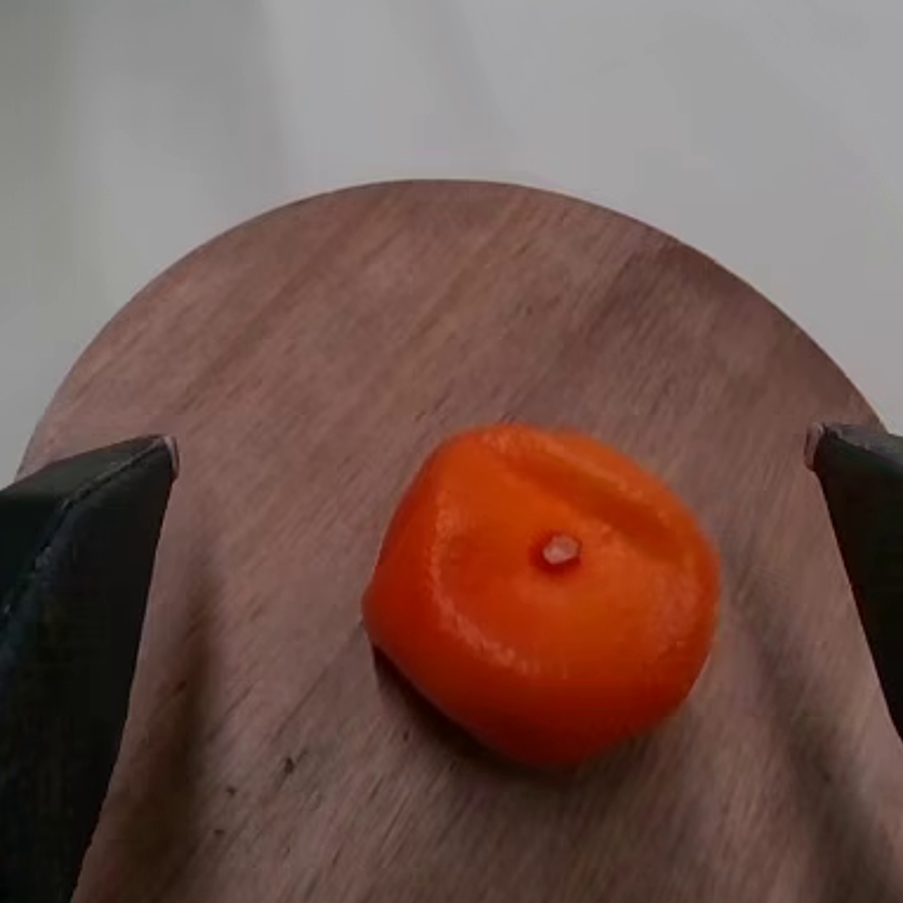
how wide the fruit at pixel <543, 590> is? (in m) The fruit at pixel <543, 590>: about 0.038m.
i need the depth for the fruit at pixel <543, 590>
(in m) It's 0.102m away.
